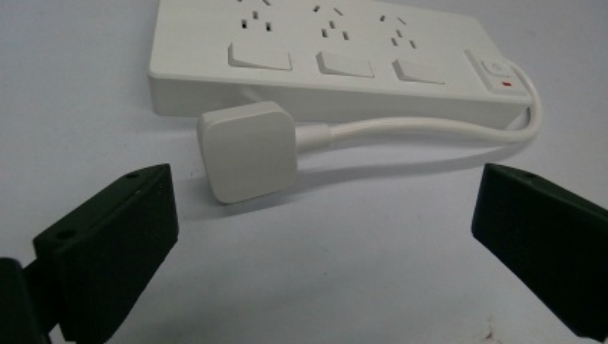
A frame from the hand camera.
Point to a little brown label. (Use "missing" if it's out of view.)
missing
I'm wondering how far the strip located at (337, 60) is from pixel (211, 66). Give it in inches. (Use "missing" if it's out of view.)
Close to 2.5 inches.
Where in the image do you see the plug, and how far from the camera (in inches)? (Use "missing" if it's out of view.)
(247, 151), 4.6 inches
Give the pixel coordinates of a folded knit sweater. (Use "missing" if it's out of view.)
missing
Where along the depth axis is pixel (568, 83), counting from the camera, in inches?
Somewhere near 9.9 inches.
